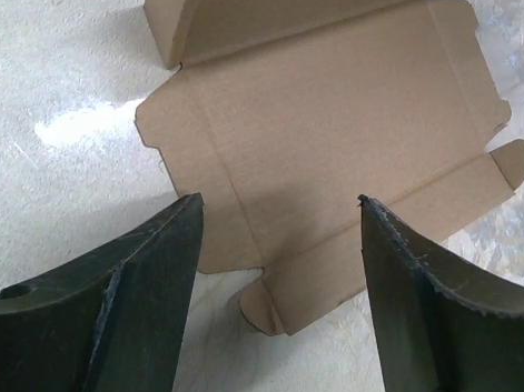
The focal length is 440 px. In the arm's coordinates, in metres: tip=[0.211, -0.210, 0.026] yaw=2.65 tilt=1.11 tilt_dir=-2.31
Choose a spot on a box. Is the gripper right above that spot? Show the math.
Box: at (330, 84)
Spot straight below the gripper: (259, 209)
Gap right in the picture: about 0.031 m
Gap up in the picture: about 0.054 m
Picture right, in the arm's axes = (cos(yaw), sin(yaw)) = (cos(2.65), sin(2.65)) = (-0.882, 0.472)
Picture up, in the arm's axes = (-sin(yaw), cos(yaw)) = (-0.472, -0.882)
Move = gap right * picture right + gap up * picture up = 0.031 * (-0.882, 0.472) + 0.054 * (-0.472, -0.882) = (-0.053, -0.033) m
Target = tip + move = (0.211, -0.210) + (-0.053, -0.033) = (0.158, -0.243) m
Length of the move = sqrt((-0.053)^2 + (-0.033)^2) = 0.062 m
Lined up (within 0.02 m)? 0.062 >= 0.02, so no
